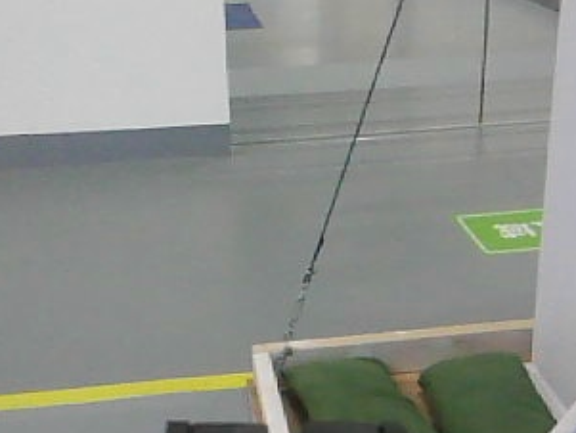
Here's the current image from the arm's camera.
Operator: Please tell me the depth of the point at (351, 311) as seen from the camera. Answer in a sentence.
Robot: The depth is 2.16 m.
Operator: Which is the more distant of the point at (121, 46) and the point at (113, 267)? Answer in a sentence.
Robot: It's the point at (121, 46).
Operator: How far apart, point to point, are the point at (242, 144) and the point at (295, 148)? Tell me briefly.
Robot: 0.19 m
